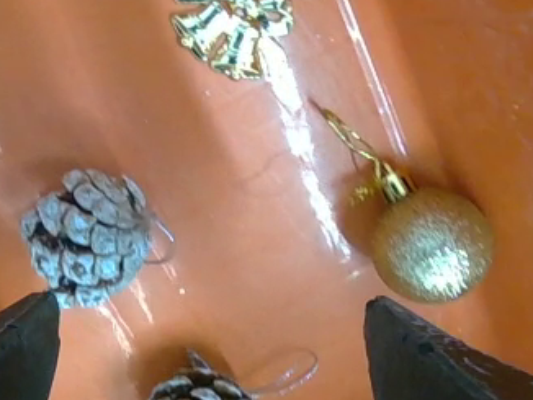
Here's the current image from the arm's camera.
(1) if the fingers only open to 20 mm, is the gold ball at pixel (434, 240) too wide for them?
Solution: yes
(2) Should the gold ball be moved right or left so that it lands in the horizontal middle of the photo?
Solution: left
